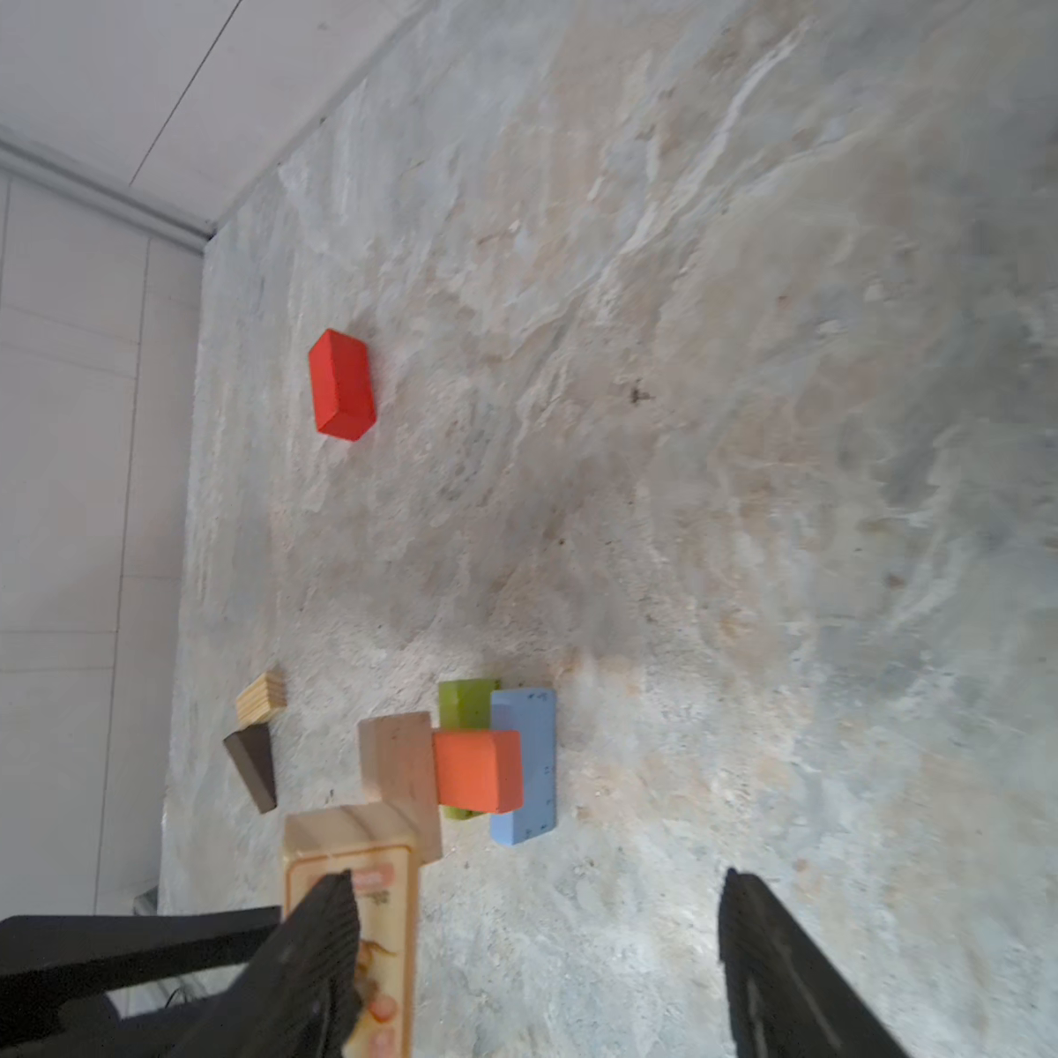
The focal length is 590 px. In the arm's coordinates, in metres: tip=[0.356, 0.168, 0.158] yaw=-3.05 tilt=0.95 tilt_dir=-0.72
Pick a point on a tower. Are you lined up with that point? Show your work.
Tower: pixel (471, 760)
Spot straight below the gripper: (826, 783)
Offset right in the picture ≈ -0.126 m
Offset up in the picture ≈ 0.002 m
Picture right, in the arm's axes = (cos(yaw), sin(yaw)) = (cos(-3.05), sin(-3.05)) = (-0.996, -0.091)
Picture up, in the arm's axes = (-sin(yaw), cos(yaw)) = (0.091, -0.996)
Move = offset right * picture right + offset up * picture up = -0.126 * (-0.996, -0.091) + 0.002 * (0.091, -0.996) = (0.126, 0.009) m
Target = tip + move = (0.356, 0.168) + (0.126, 0.009) = (0.482, 0.177) m
Distance to move = sqrt(0.126^2 + 0.009^2) = 0.126 m
Lined up (within 0.02 m)? 0.126 >= 0.02, so no
